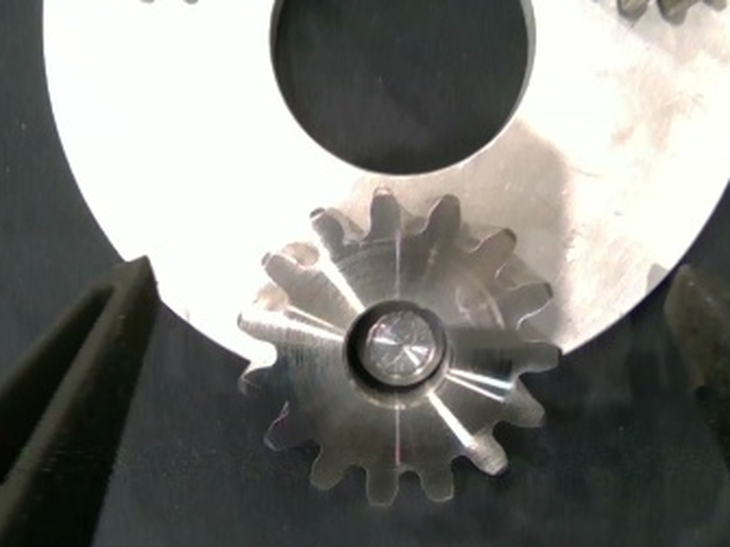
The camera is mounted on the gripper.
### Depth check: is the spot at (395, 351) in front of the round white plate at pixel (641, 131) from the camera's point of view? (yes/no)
yes

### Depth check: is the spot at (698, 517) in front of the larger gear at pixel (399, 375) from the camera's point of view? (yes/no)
no

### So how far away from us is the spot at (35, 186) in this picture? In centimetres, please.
14.5 cm

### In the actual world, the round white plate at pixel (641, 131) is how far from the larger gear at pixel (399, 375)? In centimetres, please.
7.2 cm

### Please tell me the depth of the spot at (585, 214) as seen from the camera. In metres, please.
0.141 m

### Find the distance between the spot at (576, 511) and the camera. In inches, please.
6.0 in

